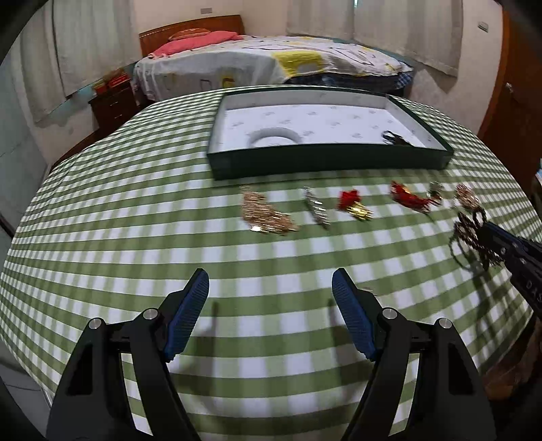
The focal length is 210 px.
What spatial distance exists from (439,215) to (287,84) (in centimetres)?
53.1

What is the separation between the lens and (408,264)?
14.7 cm

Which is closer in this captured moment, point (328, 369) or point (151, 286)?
point (328, 369)

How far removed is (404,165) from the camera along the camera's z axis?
8.72 inches

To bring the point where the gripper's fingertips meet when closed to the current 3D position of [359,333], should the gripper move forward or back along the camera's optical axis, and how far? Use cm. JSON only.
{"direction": "back", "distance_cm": 5.9}

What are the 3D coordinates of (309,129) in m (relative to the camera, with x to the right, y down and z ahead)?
(0.055, -0.130, 0.281)

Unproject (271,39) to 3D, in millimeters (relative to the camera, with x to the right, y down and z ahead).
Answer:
(2, -1440, 1215)

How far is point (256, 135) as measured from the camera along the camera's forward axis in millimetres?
263

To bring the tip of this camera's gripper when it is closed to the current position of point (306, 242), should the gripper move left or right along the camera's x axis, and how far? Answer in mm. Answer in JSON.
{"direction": "right", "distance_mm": 28}

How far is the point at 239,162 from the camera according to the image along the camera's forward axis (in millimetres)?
200

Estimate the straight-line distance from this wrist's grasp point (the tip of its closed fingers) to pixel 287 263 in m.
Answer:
0.03

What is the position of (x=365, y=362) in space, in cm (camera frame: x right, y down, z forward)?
(6.2, 9.5, 10.4)

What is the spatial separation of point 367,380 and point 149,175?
303 mm

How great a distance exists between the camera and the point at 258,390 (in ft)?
0.32

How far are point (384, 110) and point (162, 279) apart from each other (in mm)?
470

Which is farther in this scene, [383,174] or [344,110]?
[344,110]

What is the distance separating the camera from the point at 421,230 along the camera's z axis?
0.17 metres

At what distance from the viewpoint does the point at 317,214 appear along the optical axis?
17.8cm

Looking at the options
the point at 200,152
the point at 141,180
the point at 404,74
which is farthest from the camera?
the point at 404,74

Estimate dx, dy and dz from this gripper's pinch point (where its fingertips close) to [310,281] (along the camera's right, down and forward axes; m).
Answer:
(0.029, 0.010, 0.014)

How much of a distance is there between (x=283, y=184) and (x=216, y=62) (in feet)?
2.42

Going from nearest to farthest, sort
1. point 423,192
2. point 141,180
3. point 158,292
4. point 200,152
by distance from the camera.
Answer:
point 158,292 < point 423,192 < point 141,180 < point 200,152

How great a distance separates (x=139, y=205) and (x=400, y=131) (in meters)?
0.41

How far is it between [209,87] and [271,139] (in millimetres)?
716

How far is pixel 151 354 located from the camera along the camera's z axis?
4.7cm

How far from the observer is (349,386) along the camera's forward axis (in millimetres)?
94

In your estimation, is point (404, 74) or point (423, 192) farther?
point (404, 74)
